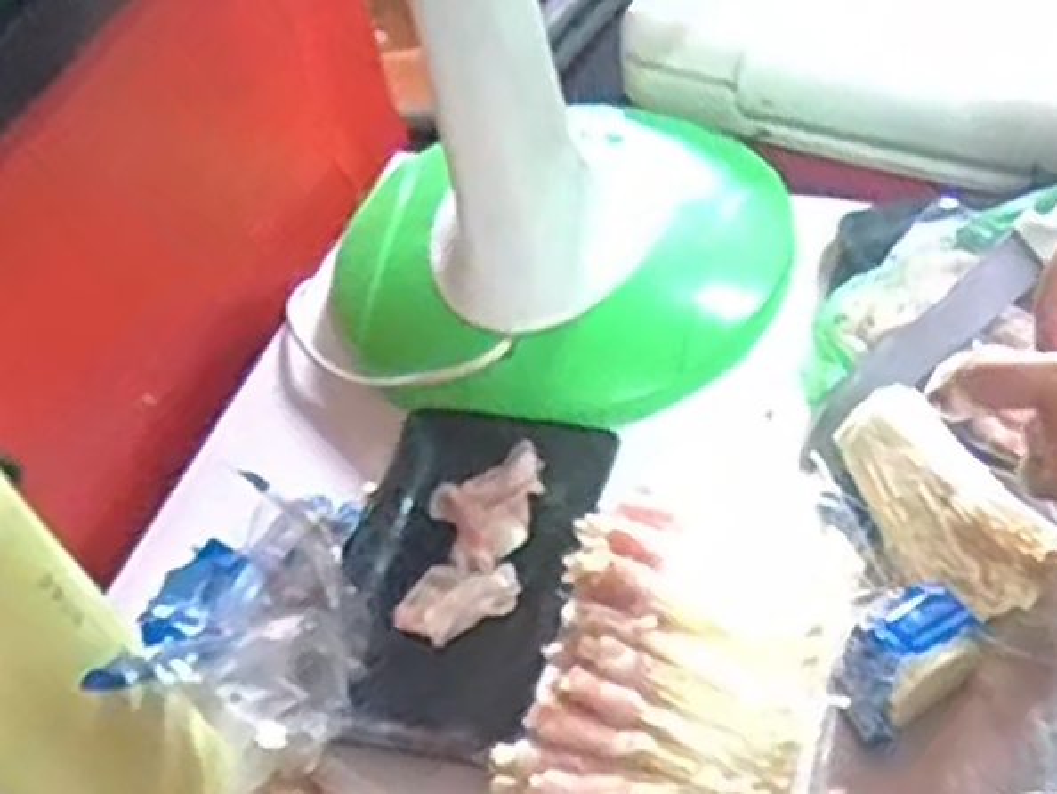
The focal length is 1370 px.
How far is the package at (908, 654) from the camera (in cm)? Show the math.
Opposite edges: (842, 713), (969, 609)
Real span: about 7.7 cm
Span in the image = sqrt((969 - 842)^2 + (713 - 609)^2) = 164 px
Depth = focal length * real span / span in the image = 1370 * 7.7 / 164 = 64.3 cm
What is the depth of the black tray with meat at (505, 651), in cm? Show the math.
Opposite edges: (509, 418), (395, 748)
Real span: about 18.5 cm
Span in the image = sqrt((509 - 395)^2 + (748 - 418)^2) = 349 px
Depth = focal length * real span / span in the image = 1370 * 18.5 / 349 = 72.6 cm
